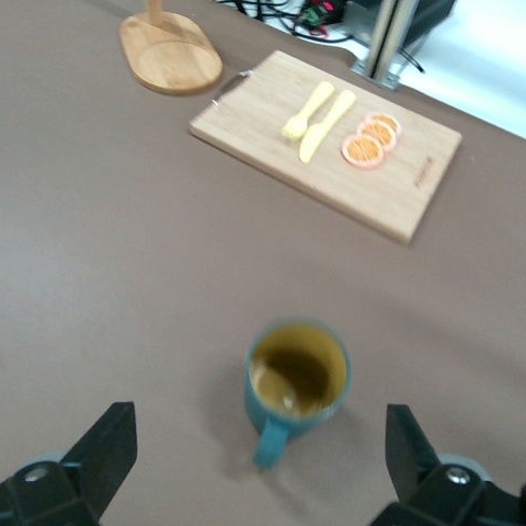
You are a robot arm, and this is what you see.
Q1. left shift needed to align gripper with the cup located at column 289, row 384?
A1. No

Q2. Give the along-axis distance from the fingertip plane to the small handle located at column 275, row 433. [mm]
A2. 156 millimeters

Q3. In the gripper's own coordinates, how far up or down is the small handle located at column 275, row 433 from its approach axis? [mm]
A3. Down: 79 millimeters

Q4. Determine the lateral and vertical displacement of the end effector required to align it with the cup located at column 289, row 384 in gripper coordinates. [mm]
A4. Right: 12 millimeters, down: 70 millimeters

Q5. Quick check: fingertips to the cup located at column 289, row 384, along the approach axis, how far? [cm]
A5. 23.8 centimeters

